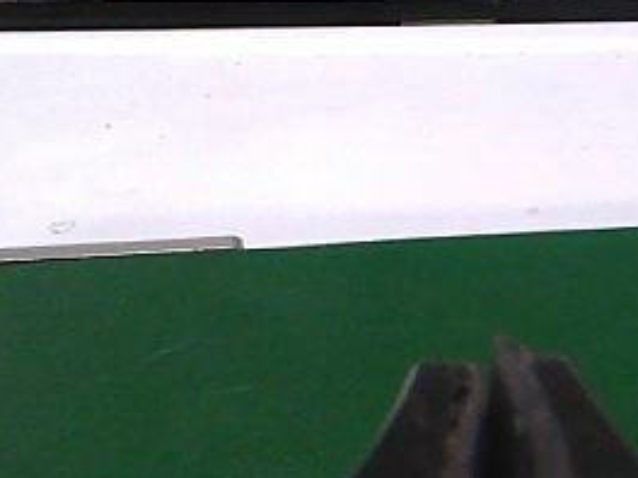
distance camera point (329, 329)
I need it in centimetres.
34.6 cm.
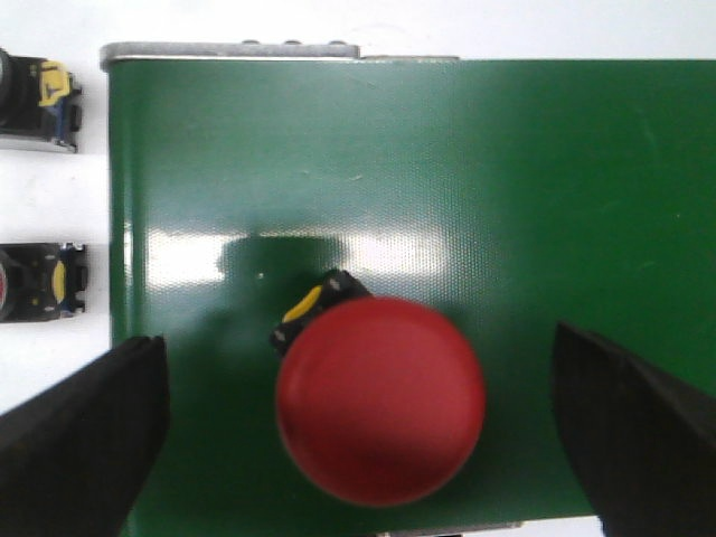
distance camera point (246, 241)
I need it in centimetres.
17.0 cm.
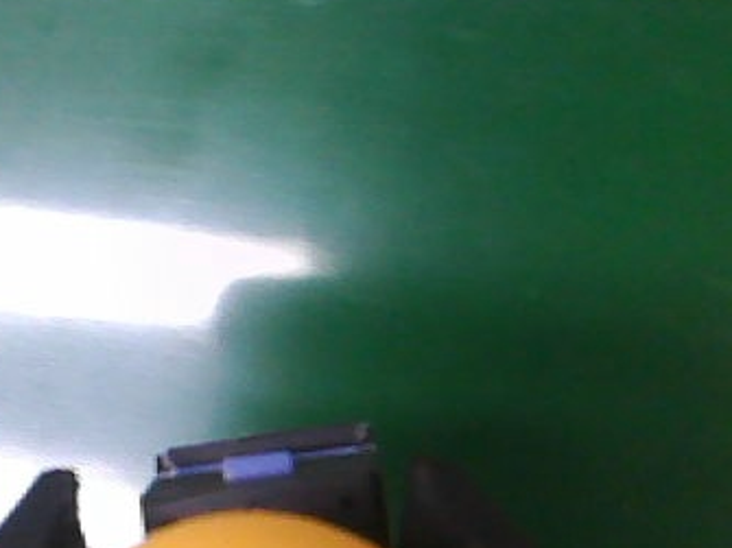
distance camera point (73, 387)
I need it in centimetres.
22.3 cm.
